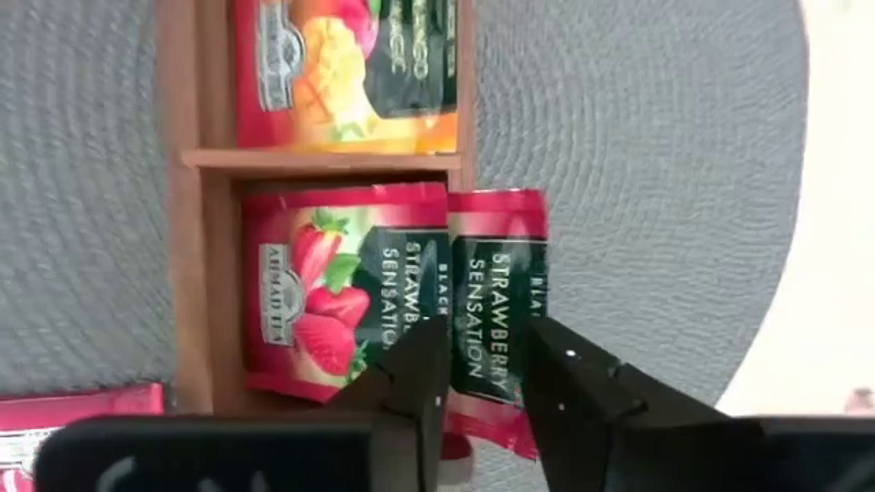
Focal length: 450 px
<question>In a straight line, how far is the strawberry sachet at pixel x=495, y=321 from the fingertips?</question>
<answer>Estimated at 0.3cm.</answer>
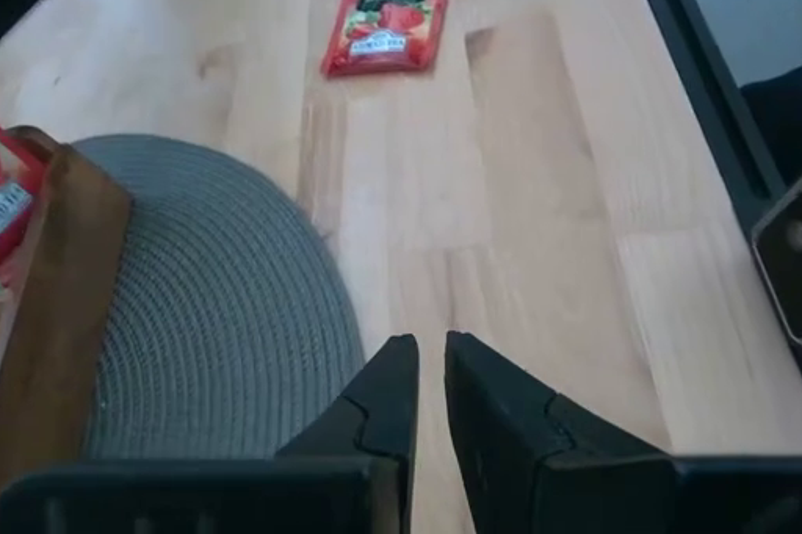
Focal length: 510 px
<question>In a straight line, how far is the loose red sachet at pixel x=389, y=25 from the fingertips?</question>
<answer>Estimated at 23.5cm.</answer>
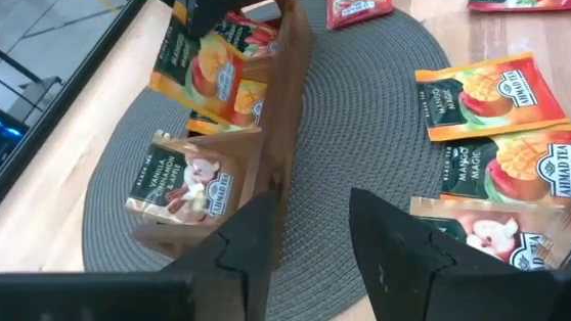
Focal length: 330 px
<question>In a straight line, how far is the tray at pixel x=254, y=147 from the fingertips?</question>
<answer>Estimated at 12.4cm.</answer>
